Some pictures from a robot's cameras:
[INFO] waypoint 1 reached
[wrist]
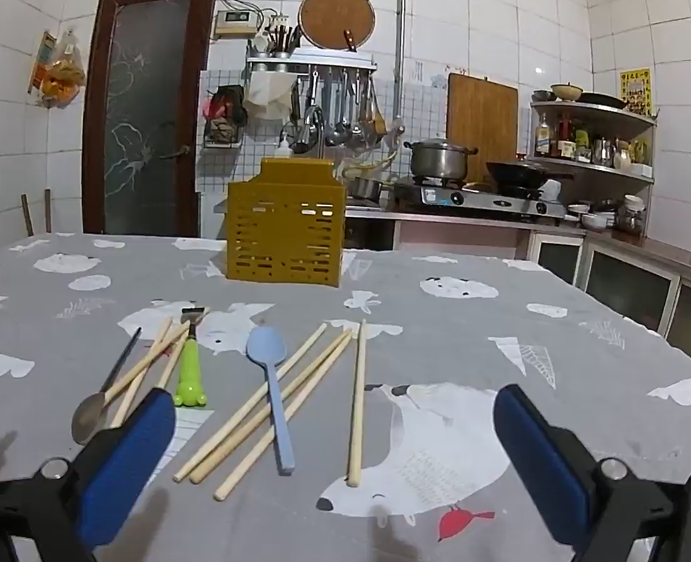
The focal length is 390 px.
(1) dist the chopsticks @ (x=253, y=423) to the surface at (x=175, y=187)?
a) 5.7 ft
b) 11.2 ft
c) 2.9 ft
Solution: a)
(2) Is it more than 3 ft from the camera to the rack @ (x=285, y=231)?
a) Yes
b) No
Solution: b)
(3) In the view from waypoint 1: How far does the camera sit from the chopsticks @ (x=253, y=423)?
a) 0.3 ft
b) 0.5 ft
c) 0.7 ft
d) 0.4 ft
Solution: c)
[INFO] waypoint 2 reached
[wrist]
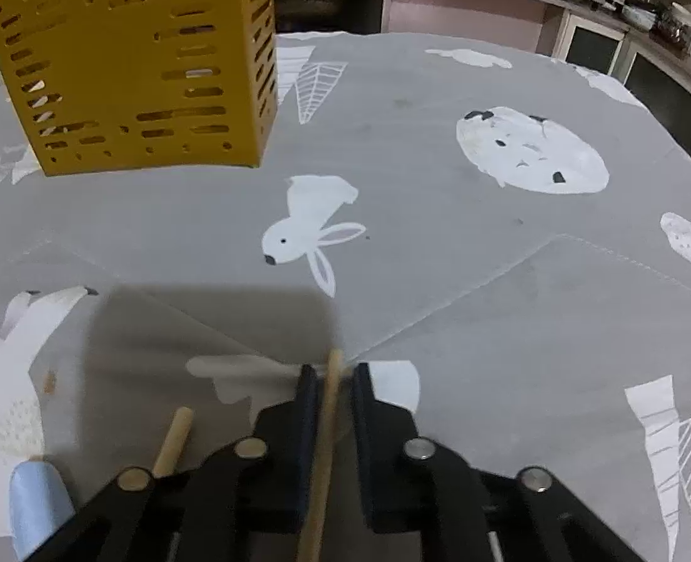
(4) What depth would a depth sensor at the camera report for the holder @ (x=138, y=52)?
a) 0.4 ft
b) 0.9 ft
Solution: a)
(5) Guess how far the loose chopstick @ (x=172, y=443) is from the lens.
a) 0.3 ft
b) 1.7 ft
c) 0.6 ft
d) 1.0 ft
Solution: a)
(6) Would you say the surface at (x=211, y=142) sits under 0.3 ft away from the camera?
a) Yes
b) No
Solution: b)
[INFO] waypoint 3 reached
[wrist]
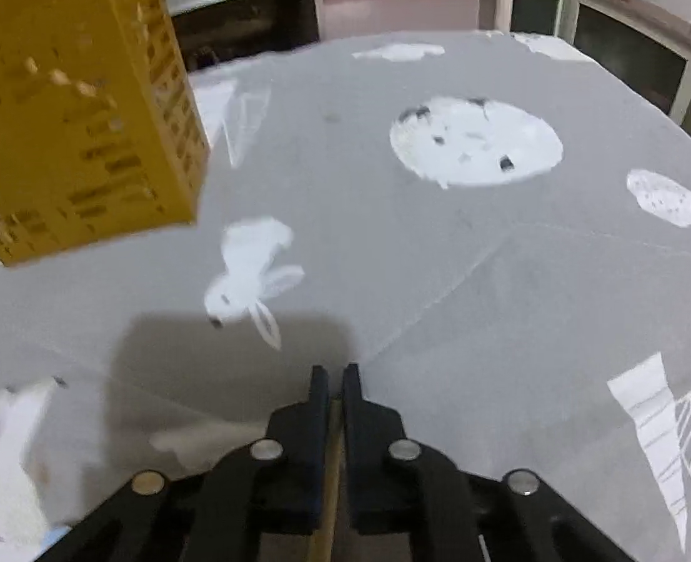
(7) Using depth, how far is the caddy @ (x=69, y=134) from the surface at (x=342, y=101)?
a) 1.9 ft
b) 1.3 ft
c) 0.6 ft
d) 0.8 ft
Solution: c)
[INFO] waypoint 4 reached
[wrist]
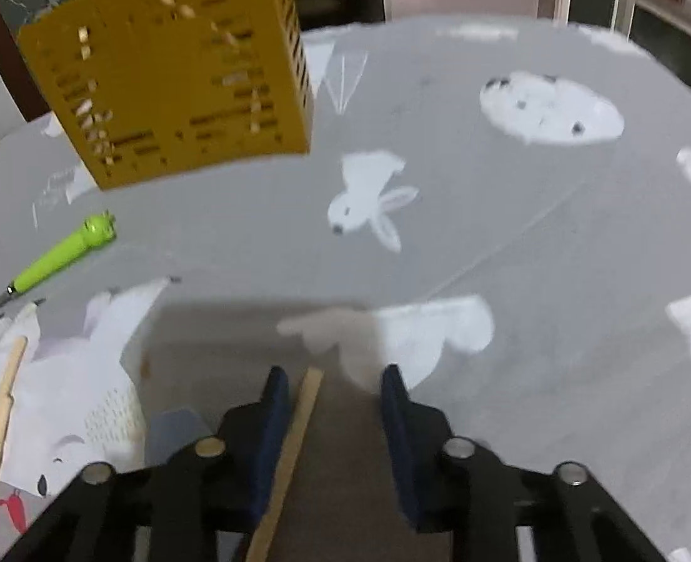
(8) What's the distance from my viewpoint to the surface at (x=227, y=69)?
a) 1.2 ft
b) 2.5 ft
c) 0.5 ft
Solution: c)
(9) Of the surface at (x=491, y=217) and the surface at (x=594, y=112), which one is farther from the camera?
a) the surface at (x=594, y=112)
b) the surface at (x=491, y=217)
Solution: a)
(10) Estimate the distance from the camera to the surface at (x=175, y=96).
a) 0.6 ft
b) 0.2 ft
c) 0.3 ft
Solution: a)
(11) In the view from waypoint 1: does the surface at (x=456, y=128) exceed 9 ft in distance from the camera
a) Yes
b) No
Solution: b)
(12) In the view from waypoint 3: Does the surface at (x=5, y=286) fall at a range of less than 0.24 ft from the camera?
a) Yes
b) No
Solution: b)
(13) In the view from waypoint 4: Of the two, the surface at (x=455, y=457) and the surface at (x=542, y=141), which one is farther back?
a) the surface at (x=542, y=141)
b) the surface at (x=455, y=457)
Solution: a)
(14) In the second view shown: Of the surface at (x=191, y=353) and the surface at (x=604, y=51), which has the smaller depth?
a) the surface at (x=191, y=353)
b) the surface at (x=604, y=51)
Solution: a)
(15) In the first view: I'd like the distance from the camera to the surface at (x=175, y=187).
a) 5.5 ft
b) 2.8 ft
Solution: a)
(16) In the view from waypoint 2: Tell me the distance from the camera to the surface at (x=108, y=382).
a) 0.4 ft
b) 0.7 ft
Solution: a)
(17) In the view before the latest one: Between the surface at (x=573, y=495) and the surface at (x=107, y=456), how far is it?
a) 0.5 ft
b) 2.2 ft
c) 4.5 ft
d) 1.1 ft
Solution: a)
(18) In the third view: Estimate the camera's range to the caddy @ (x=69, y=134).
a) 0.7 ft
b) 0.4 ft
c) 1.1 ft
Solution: b)
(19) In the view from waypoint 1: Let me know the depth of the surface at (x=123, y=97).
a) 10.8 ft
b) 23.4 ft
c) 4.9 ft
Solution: c)
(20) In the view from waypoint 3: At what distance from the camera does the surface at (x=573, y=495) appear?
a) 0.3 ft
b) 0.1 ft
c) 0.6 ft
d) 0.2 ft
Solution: a)
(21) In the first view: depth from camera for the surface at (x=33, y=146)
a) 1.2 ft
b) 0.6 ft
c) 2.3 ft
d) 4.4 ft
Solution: d)
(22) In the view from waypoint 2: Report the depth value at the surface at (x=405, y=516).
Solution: 0.2 ft
